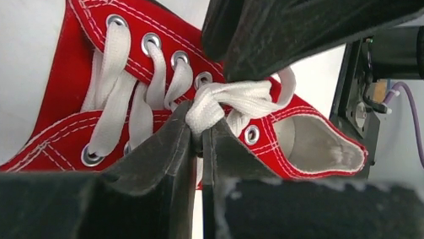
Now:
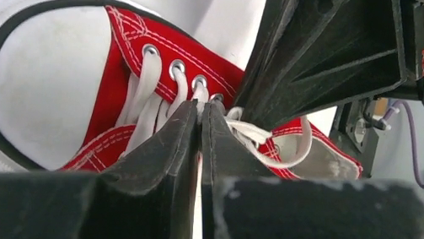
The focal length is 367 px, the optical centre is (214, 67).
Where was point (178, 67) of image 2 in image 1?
[152, 41]
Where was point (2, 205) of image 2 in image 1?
on the gripper
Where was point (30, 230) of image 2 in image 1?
on the gripper
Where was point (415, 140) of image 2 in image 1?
[417, 124]
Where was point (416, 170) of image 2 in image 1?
[421, 151]
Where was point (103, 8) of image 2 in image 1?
out of view
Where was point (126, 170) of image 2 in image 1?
on the gripper
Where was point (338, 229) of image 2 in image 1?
on the gripper
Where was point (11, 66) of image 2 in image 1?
out of view
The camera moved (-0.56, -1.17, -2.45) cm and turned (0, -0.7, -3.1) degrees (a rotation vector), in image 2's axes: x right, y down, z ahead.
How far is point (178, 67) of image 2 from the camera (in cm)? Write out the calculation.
Same point in image 1: (152, 41)
Lens distortion: small
With the camera's turn undone = (152, 41) rotated by (0, 0.7, 3.1) degrees = (158, 38)
Shift in y = 38 - 67 = -29 px
Pixels from centre = 38 - 67 = -29 px
Depth = (focal length · move down - pixels from centre · move ahead) / shift = (367 · (-1.17) - (-29) · (-2.45)) / (-29) = (-429.39 - 71.05) / (-29) = -500.44 / (-29) = 17.3 cm
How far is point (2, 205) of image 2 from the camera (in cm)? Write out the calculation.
Same point in image 1: it moves with the camera, so can't triangulate
Depth by eye ≈ 3.2 cm
